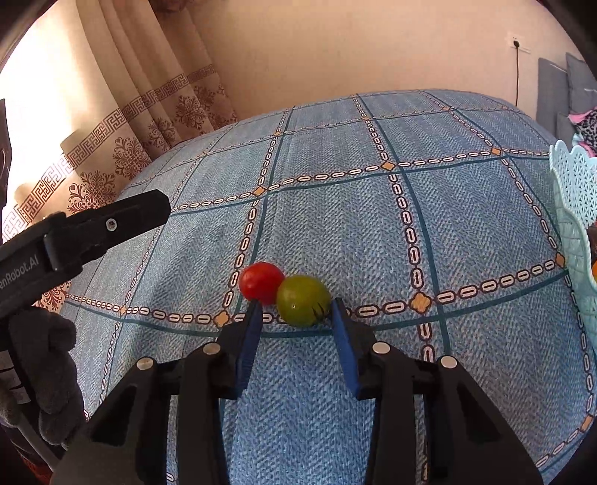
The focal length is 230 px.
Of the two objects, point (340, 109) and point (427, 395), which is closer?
point (427, 395)

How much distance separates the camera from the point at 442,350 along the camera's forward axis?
3.69 inches

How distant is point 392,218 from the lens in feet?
0.51

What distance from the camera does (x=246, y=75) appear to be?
82.2 centimetres

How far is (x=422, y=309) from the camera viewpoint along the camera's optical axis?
11.2 cm

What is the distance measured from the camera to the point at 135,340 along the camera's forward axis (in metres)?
0.15

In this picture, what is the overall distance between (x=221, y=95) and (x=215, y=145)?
744mm

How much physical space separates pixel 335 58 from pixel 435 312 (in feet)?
3.45

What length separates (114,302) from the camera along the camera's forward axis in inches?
7.22

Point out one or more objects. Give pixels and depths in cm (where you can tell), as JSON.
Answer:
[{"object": "green fruit", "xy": [303, 305], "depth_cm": 11.4}, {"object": "lace basket", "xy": [573, 224]}, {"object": "red fruit", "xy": [261, 282], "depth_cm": 13.0}, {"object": "curtain", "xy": [149, 123], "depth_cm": 47.6}, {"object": "blue checked table", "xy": [336, 224], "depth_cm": 16.9}]

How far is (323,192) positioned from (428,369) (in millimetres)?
161

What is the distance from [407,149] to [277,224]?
0.495 feet

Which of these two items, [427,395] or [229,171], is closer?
[427,395]

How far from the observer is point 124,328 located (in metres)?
0.16

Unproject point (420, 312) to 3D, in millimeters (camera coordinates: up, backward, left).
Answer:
(-37, -111, -69)

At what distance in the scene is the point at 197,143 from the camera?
0.40m

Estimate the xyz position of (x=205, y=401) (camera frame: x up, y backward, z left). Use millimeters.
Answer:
(-45, -52, 26)
